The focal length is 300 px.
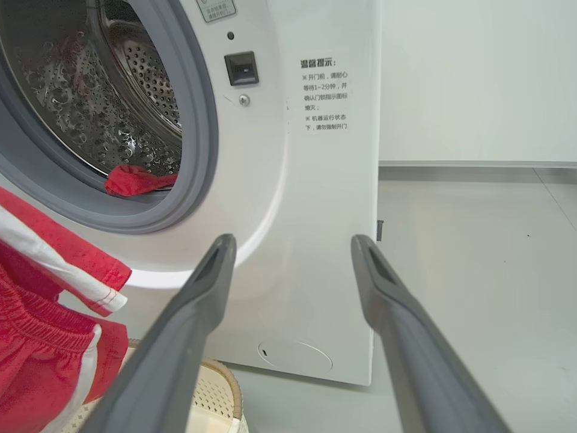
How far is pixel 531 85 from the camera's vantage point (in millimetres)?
678

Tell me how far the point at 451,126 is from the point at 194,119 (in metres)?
0.74

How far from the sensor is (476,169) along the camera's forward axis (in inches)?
36.07

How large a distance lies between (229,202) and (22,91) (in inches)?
12.66

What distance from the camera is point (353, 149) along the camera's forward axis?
0.22m

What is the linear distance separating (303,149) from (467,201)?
74.6cm

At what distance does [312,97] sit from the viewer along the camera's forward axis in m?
0.20

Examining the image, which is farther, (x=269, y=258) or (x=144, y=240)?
(x=144, y=240)

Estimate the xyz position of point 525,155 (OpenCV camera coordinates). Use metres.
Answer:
(0.610, -0.157, 0.766)

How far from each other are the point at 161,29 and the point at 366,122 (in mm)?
159

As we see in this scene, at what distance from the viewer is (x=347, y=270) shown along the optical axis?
286 mm

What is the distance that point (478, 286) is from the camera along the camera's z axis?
0.57 meters

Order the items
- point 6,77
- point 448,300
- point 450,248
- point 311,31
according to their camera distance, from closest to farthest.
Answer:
1. point 311,31
2. point 6,77
3. point 448,300
4. point 450,248

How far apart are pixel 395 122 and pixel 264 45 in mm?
680

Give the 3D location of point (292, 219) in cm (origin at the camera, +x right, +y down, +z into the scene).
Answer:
(0.3, 0.3, 26.3)

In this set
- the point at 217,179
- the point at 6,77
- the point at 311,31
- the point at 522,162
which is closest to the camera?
the point at 311,31

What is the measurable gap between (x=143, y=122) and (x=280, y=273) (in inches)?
20.59

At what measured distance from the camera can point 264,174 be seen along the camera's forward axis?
261 mm

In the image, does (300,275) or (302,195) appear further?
(300,275)

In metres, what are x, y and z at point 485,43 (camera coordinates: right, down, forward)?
(0.428, -0.375, 0.657)

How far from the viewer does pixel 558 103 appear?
68.3 cm

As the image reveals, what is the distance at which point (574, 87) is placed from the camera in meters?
0.66

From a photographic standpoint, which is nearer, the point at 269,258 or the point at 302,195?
the point at 302,195
